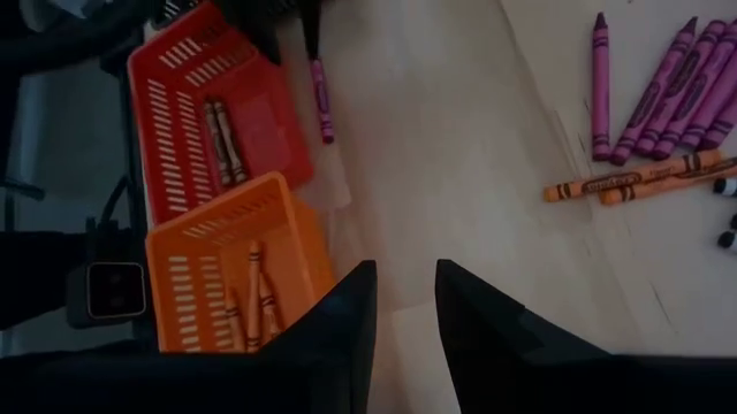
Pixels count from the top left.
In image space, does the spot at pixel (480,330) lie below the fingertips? Yes.
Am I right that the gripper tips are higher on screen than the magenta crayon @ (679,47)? No.
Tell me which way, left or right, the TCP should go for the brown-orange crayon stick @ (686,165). For the brown-orange crayon stick @ (686,165), it's right.
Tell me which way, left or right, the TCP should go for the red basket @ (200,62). For the red basket @ (200,62), it's left.
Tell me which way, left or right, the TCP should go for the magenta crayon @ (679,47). For the magenta crayon @ (679,47), it's right.
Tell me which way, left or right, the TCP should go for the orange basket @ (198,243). For the orange basket @ (198,243), it's left.
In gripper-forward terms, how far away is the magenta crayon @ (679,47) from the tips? About 13 centimetres along the axis.
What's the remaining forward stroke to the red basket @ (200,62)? 24 centimetres ahead.
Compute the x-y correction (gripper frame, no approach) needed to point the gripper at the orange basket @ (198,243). Go 14 centimetres to the left and 6 centimetres down.
